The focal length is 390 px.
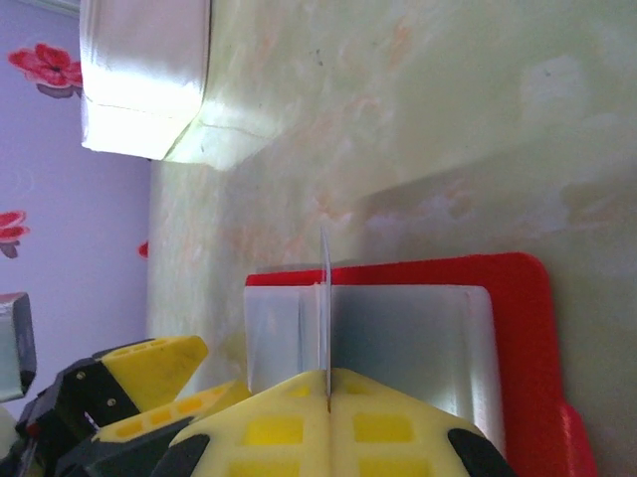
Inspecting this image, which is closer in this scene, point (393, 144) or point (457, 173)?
point (457, 173)

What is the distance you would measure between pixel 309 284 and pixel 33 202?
0.62 m

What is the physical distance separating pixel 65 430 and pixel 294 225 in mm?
145

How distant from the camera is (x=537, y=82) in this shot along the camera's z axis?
0.08 metres

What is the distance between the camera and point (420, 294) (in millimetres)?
97

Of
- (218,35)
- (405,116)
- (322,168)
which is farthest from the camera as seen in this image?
(218,35)

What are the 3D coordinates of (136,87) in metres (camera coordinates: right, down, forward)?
(-0.150, -0.123, 0.312)

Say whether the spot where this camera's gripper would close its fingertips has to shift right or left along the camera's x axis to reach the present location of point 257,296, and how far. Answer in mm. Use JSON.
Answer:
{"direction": "left", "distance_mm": 32}

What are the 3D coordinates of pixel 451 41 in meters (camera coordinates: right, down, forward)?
(0.035, -0.054, 0.104)

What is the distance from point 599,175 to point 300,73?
0.14m

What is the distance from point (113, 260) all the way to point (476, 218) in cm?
66.1

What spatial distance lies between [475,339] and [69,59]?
0.78 m

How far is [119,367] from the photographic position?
21.9 centimetres

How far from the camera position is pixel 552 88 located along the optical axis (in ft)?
0.26

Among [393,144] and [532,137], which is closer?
[532,137]

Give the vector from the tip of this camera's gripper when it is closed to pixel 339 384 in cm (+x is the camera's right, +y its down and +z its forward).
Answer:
(0.2, -0.6, -1.1)

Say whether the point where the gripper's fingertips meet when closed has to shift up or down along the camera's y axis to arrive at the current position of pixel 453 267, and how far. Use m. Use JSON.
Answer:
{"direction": "up", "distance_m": 0.029}

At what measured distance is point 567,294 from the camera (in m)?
0.08

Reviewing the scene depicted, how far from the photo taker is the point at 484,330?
3.24 inches

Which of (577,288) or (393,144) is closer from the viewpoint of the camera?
(577,288)

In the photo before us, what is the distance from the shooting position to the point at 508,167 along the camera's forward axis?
88 millimetres

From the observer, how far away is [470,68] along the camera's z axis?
0.323ft

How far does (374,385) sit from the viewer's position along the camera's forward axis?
0.08m

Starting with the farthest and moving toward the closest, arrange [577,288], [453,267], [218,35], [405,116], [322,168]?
[218,35], [322,168], [405,116], [453,267], [577,288]

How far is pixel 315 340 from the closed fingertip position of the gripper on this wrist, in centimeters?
4.3

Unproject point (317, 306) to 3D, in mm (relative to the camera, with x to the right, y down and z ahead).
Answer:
(-2, 24, 136)
